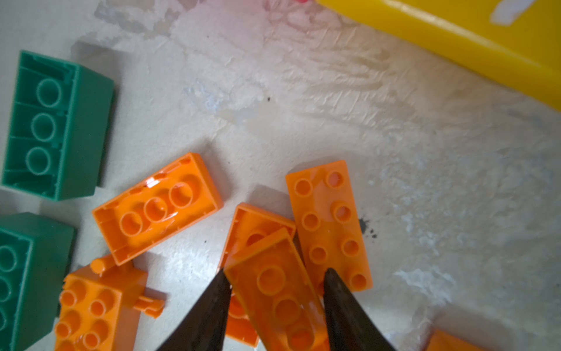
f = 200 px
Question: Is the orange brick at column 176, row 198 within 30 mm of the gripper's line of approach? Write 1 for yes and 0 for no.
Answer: 0

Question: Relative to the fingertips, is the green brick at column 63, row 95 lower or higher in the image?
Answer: higher

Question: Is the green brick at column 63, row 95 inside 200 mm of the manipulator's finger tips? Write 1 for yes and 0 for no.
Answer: 1

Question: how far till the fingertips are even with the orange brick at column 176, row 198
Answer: 28 mm

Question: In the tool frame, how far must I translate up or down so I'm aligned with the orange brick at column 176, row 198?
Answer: up by 29 mm

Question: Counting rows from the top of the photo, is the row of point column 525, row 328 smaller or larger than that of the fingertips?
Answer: larger

